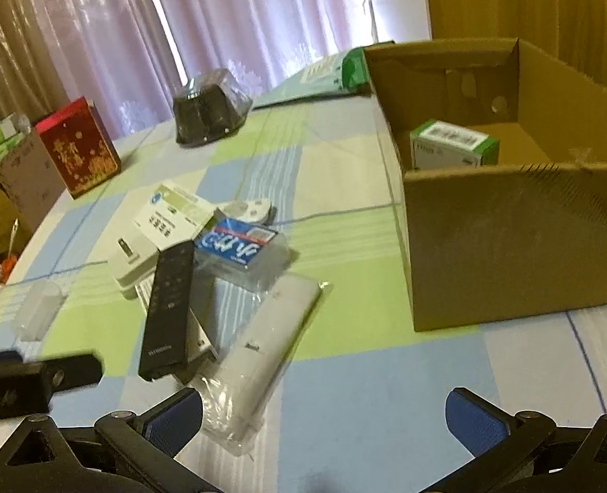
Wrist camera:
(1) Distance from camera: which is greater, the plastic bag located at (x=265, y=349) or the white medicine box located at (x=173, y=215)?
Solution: white medicine box
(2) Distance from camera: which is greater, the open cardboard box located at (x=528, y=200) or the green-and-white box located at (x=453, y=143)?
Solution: green-and-white box
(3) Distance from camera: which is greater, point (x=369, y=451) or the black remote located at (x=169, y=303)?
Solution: black remote located at (x=169, y=303)
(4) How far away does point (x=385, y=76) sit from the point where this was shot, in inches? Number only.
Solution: 17.7
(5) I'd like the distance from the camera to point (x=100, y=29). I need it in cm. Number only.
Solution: 128.4
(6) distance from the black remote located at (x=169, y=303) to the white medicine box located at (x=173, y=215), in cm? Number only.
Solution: 14.5
